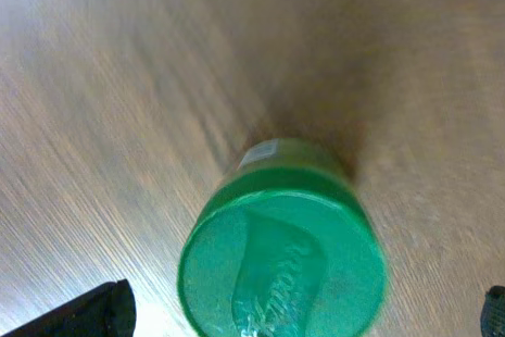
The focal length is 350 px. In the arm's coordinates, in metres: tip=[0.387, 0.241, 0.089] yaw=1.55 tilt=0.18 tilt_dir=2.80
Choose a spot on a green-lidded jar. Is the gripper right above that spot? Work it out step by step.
Green-lidded jar: at (281, 281)
Going straight down, the gripper lands at: (295, 277)
Error right in the image ≈ -0.005 m
Error up in the image ≈ -0.001 m
Image right, in the arm's axes = (cos(yaw), sin(yaw)) = (cos(1.55), sin(1.55)) = (0.021, 1.000)
Image up, in the arm's axes = (-sin(yaw), cos(yaw)) = (-1.000, 0.021)
Move = error right × image right + error up × image up = -0.005 × (0.021, 1.000) + (-0.001) × (-1.000, 0.021) = (0.001, -0.005) m
Goal = tip + move = (0.387, 0.241) + (0.001, -0.005) = (0.388, 0.236) m
Length of the move = √(0.001² + (-0.005)²) = 0.005 m
Lined up (within 0.02 m)? 0.005 < 0.02, so yes
